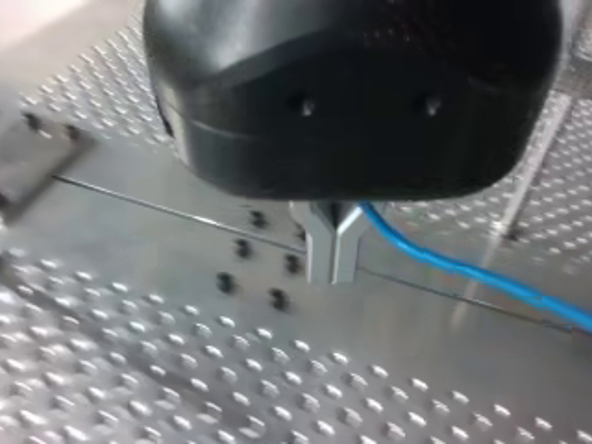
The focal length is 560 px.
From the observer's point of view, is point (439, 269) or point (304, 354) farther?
point (439, 269)

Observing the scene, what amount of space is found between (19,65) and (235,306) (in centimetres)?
29.7

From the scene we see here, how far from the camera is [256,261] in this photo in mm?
325

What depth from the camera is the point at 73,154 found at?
372 mm

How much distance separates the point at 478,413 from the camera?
10.60 inches

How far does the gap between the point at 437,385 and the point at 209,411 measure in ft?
0.367

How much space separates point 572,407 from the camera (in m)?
0.280

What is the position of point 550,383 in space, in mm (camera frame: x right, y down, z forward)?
(130, 83, 290)

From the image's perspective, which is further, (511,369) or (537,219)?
(537,219)

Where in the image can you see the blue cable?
(522, 298)

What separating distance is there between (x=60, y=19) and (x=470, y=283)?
0.439 m

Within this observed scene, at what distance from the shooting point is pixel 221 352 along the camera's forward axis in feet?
0.897

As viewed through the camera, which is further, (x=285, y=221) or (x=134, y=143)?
(x=134, y=143)

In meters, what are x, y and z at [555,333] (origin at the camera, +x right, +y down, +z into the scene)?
(0.145, 0.063, 0.317)

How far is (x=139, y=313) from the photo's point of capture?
0.284 m

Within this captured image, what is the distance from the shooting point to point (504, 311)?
0.325m

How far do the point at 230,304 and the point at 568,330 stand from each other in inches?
7.55

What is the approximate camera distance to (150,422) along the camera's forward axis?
24.0 centimetres
